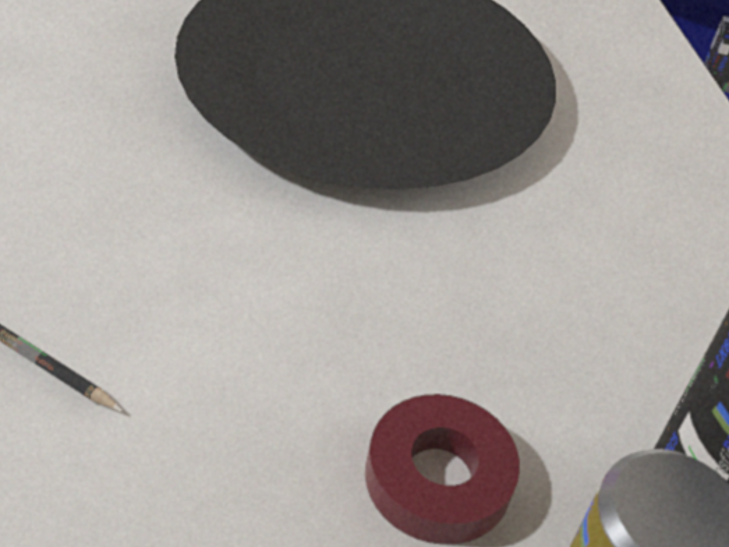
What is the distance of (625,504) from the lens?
364 millimetres

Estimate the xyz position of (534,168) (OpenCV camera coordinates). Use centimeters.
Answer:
(10.8, -6.7, 68.7)

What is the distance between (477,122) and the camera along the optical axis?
0.701 m

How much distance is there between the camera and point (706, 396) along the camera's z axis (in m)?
0.444

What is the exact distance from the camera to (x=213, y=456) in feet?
1.689

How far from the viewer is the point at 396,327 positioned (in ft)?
1.913

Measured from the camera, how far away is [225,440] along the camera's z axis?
0.522 m

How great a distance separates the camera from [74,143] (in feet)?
2.144

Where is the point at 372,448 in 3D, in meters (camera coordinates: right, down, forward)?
(0.004, 0.082, 0.505)

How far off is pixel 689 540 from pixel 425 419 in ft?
0.595

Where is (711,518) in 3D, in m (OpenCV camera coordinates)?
(0.117, 0.082, 0.364)

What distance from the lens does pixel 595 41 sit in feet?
2.608

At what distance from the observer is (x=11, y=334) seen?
1.773 feet
